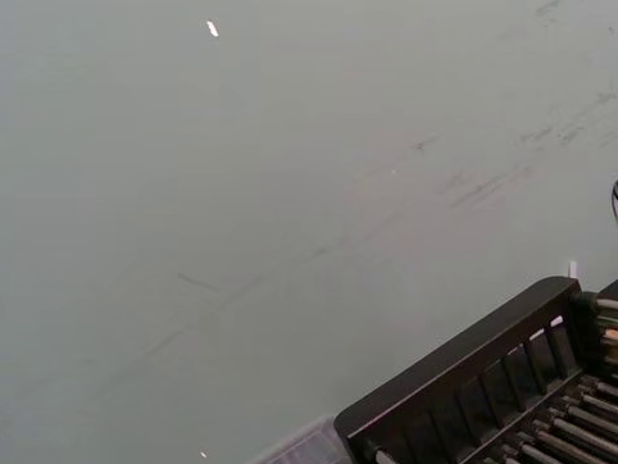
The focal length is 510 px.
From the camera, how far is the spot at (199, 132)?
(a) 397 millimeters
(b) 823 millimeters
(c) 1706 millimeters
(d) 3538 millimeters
(a)
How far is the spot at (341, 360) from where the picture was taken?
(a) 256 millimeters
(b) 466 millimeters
(b)
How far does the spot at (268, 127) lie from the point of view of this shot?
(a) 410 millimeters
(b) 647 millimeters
(a)
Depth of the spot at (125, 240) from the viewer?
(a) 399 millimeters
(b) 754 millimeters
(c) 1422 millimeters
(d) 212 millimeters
(a)
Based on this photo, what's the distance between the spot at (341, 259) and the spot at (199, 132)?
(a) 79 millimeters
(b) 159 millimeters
(b)
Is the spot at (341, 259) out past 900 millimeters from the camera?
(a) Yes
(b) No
(b)
